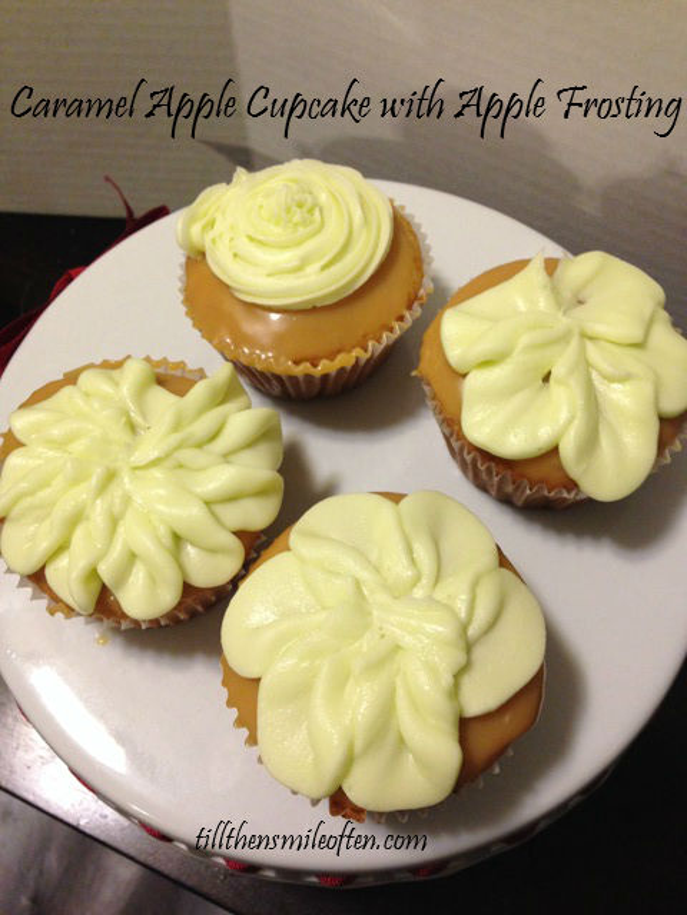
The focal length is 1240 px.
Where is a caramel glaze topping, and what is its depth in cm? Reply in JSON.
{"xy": [471, 729], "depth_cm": 26.3}
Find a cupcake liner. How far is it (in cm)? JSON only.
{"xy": [341, 798], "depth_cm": 26.6}
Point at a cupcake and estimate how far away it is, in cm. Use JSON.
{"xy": [382, 652], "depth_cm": 26.2}
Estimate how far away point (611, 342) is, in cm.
29.3
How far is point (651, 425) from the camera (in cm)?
28.5
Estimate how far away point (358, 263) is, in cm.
31.0
